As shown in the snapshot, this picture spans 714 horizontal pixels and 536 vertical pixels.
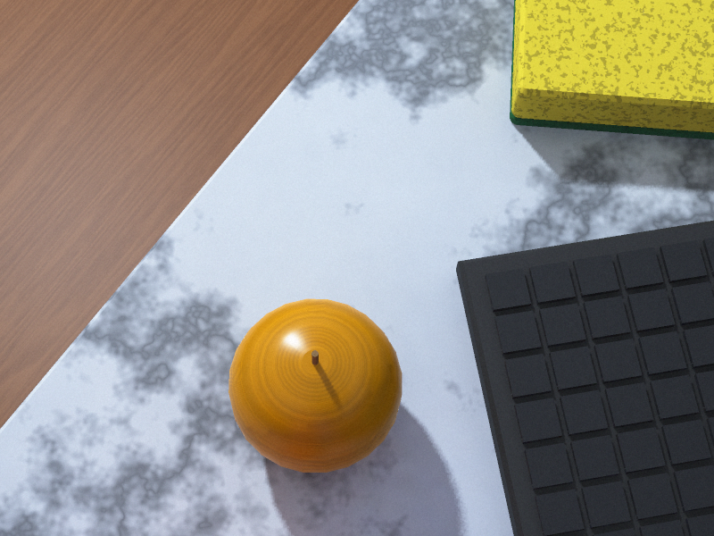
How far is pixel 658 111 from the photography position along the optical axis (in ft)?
2.026

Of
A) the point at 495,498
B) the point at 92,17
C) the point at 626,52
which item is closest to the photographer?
the point at 495,498

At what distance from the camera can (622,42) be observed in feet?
2.036

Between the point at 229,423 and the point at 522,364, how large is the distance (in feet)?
0.403

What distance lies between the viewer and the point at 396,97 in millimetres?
644

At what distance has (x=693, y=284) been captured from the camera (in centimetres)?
59.6

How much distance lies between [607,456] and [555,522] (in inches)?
1.35

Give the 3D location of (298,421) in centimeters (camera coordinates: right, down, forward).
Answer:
(-2.2, 5.7, 53.1)

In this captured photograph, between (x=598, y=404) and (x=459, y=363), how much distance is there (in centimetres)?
6.1

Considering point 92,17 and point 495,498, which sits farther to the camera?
point 92,17

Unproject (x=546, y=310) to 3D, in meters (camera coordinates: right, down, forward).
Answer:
(0.079, 0.018, 0.591)

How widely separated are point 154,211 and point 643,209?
0.881m

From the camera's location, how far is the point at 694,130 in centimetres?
63.2

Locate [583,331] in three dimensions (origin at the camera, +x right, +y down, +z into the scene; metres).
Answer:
(0.093, 0.026, 0.588)

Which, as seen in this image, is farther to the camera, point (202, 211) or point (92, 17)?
point (92, 17)

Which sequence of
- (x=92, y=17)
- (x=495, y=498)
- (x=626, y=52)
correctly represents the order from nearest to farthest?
(x=495, y=498) → (x=626, y=52) → (x=92, y=17)

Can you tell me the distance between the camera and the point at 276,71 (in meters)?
1.503

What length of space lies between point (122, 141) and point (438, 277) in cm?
91.0

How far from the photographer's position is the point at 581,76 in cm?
61.4

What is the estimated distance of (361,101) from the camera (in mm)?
643

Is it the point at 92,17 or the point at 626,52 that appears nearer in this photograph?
the point at 626,52

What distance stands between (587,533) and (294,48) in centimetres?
102.3

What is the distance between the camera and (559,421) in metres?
0.577
